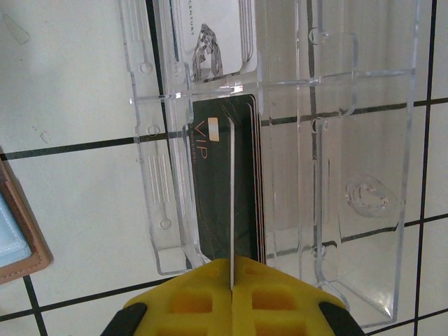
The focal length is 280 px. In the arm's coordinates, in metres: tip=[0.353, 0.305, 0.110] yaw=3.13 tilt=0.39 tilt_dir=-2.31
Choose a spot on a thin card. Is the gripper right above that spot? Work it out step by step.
Thin card: at (230, 196)
Going straight down, the gripper lands at: (202, 222)
Offset right in the image ≈ 0.009 m
Offset up in the image ≈ 0.018 m
Image right, in the arm's axes = (cos(yaw), sin(yaw)) = (cos(3.13), sin(3.13)) = (-1.000, 0.012)
Image up, in the arm's axes = (-sin(yaw), cos(yaw)) = (-0.012, -1.000)
Move = offset right * image right + offset up * image up = 0.009 * (-1.000, 0.012) + 0.018 * (-0.012, -1.000) = (-0.009, -0.018) m
Target = tip + move = (0.353, 0.305) + (-0.009, -0.018) = (0.344, 0.287) m
Distance to move = sqrt((-0.009)^2 + (-0.018)^2) = 0.02012 m
Lined up (within 0.02 m)? 0.02012 >= 0.02, so no
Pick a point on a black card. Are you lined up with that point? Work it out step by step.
Black card: at (210, 210)
Going straight down, the gripper lands at: (202, 222)
Offset right in the image ≈ 0.003 m
Offset up in the image ≈ 0.008 m
Image right, in the arm's axes = (cos(yaw), sin(yaw)) = (cos(3.13), sin(3.13)) = (-1.000, 0.012)
Image up, in the arm's axes = (-sin(yaw), cos(yaw)) = (-0.012, -1.000)
Move = offset right * image right + offset up * image up = 0.003 * (-1.000, 0.012) + 0.008 * (-0.012, -1.000) = (-0.003, -0.008) m
Target = tip + move = (0.353, 0.305) + (-0.003, -0.008) = (0.350, 0.297) m
Distance to move = sqrt((-0.003)^2 + (-0.008)^2) = 0.009 m
Lined up (within 0.02 m)? 0.009 < 0.02, so yes
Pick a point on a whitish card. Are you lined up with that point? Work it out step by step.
Whitish card: at (210, 42)
Going straight down, the gripper lands at: (202, 222)
Offset right in the image ≈ 0.003 m
Offset up in the image ≈ 0.083 m
Image right, in the arm's axes = (cos(yaw), sin(yaw)) = (cos(3.13), sin(3.13)) = (-1.000, 0.012)
Image up, in the arm's axes = (-sin(yaw), cos(yaw)) = (-0.012, -1.000)
Move = offset right * image right + offset up * image up = 0.003 * (-1.000, 0.012) + 0.083 * (-0.012, -1.000) = (-0.004, -0.083) m
Target = tip + move = (0.353, 0.305) + (-0.004, -0.083) = (0.349, 0.222) m
Distance to move = sqrt((-0.004)^2 + (-0.083)^2) = 0.083 m
Lined up (within 0.02 m)? 0.083 >= 0.02, so no
